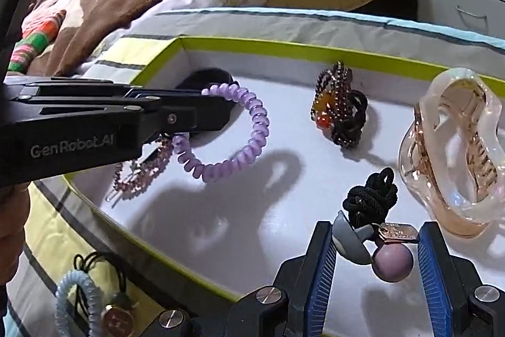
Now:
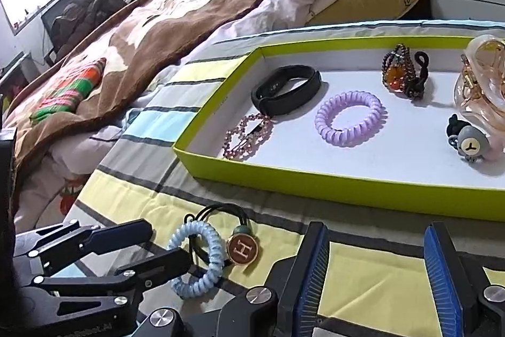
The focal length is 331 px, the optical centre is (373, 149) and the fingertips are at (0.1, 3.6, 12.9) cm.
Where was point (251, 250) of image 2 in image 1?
[128, 325]
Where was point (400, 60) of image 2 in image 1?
[335, 87]
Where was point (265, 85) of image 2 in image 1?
[178, 89]
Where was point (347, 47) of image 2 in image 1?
[279, 54]
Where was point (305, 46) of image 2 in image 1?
[230, 44]
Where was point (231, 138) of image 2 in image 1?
[123, 167]
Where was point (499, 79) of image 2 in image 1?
[469, 132]
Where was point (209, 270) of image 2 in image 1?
out of view
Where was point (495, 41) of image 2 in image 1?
[473, 81]
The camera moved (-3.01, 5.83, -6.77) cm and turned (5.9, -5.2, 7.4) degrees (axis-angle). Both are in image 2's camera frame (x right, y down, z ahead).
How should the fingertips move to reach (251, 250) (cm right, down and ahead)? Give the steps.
In image 1: (128, 325)
Lens distortion: too large to triangulate
Estimated depth ~ 18.8 cm
Right of the camera ~ -7.6 cm
Down from the camera ~ 6.3 cm
From the fingertips = (right, down, depth) - fingertips = (-7.6, 6.3, 18.8) - (0.1, 3.6, 12.9) = (-7.7, 2.7, 5.9) cm
Between the fingers? no
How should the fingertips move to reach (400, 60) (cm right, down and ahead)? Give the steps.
In image 1: (335, 87)
Lens distortion: small
With the camera's turn undone = (335, 87) rotated by (-5.9, 5.2, -7.4) degrees = (360, 125)
Disparity in y = 125 - 60 = 65 px
Pixels from centre = 125 - 149 = -24 px
Depth = (focal length * move down - pixels from centre * move ahead) / disparity = (331 * 5.83 - (-24) * (-6.77)) / 65 = (1929.73 - 162.48) / 65 = 1767.25 / 65 = 27.2 cm
Right of the camera ~ 2.2 cm
Down from the camera ~ -7.5 cm
From the fingertips = (right, down, depth) - fingertips = (2.2, -7.5, 27.2) - (0.1, 3.6, 12.9) = (2.1, -11.1, 14.3) cm
Between the fingers? no
